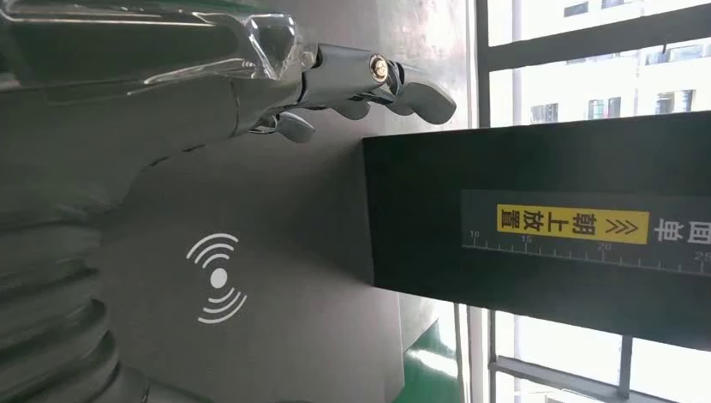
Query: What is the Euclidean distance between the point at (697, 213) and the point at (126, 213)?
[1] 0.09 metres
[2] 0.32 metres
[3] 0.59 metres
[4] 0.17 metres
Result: [2]
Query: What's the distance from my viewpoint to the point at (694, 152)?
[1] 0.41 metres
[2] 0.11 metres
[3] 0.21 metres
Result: [3]
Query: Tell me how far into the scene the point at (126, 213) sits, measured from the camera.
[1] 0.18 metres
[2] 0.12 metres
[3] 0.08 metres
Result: [1]
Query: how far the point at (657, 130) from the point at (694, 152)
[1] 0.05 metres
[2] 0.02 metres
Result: [2]
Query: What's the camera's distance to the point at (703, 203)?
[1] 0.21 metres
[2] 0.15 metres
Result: [1]
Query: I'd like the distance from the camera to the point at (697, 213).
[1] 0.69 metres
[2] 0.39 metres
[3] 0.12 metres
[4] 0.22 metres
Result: [4]
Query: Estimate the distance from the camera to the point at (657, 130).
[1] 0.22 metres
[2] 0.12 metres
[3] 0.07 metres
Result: [1]
